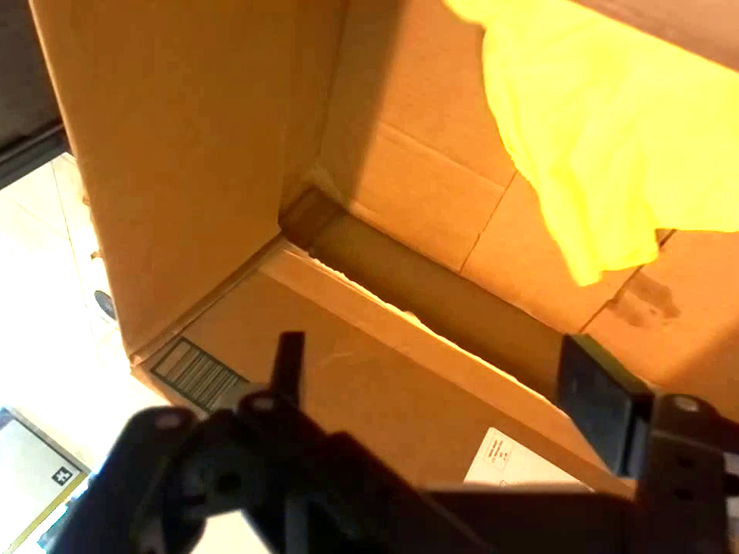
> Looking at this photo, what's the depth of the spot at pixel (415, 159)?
approximately 47.5cm
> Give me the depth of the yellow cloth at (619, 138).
approximately 35.9cm
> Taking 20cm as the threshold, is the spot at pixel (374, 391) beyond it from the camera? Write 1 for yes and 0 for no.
1
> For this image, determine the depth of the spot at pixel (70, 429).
approximately 437.9cm
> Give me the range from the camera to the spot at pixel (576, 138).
approximately 36.6cm
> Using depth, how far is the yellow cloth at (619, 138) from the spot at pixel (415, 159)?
approximately 16.4cm
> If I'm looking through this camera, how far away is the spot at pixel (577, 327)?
approximately 50.9cm
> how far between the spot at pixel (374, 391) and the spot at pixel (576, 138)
approximately 22.7cm
